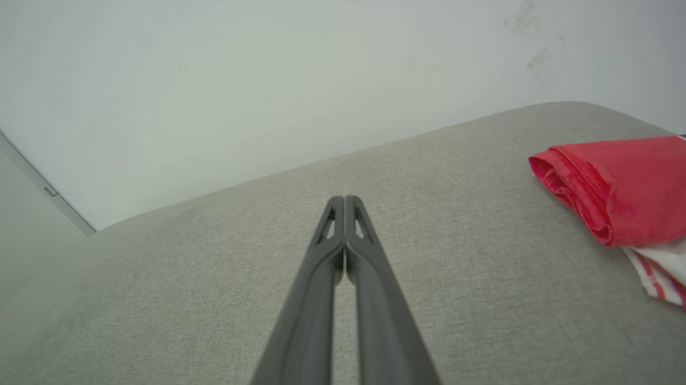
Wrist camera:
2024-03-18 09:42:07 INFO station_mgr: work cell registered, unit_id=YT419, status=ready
What is the Euclidean distance between the point at <312, 124> and the point at <276, 258>, in centimetres?
approximately 43.5 centimeters
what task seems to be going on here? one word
Folding
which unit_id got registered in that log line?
The registered unit_id is YT419.
Roughly how far is the point at <259, 26> from the garment at <628, 185> in the actual scene, in centimetres?
approximately 63.1 centimeters
Estimate the distance from the camera to the garment at <628, 185>. I need it in centimetres.
approximately 19.0 centimeters
So how far is the point at <427, 76> from the point at <44, 196>, in centimetres?
approximately 119.2 centimeters
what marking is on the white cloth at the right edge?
red stripes
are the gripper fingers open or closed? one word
Closed
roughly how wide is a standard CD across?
about 12 cm
